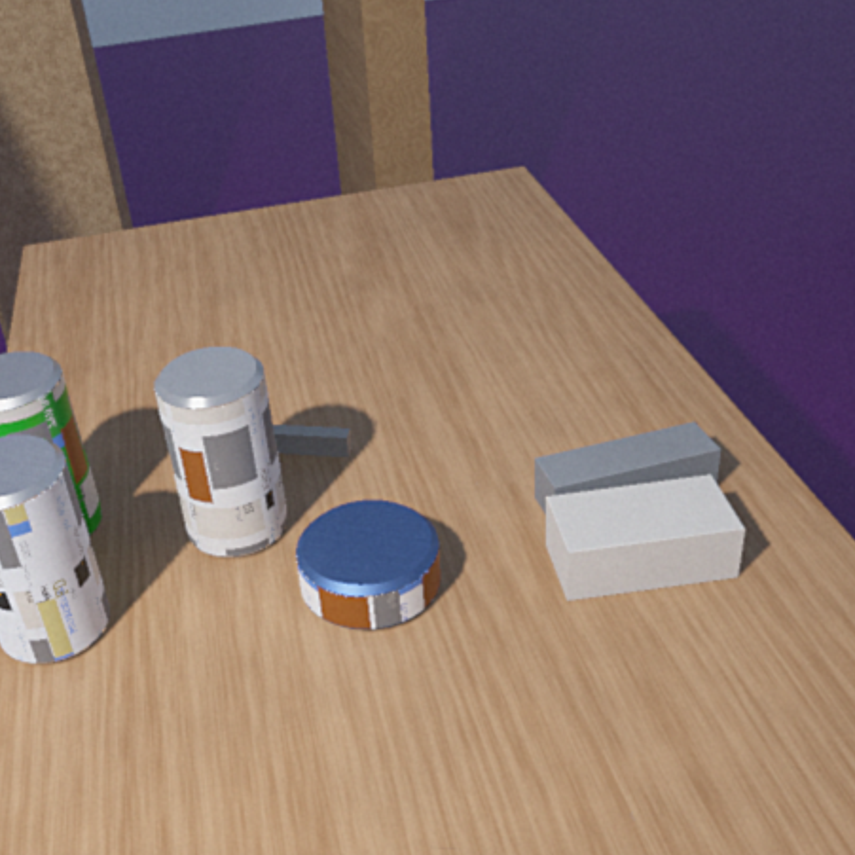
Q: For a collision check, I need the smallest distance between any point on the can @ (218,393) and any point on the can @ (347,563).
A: 0.031 m
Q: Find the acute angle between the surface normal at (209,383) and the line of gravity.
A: 0°
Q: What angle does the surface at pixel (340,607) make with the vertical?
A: 0°
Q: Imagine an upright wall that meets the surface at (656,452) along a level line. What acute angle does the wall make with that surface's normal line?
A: 1°
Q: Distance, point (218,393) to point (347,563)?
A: 0.123 m
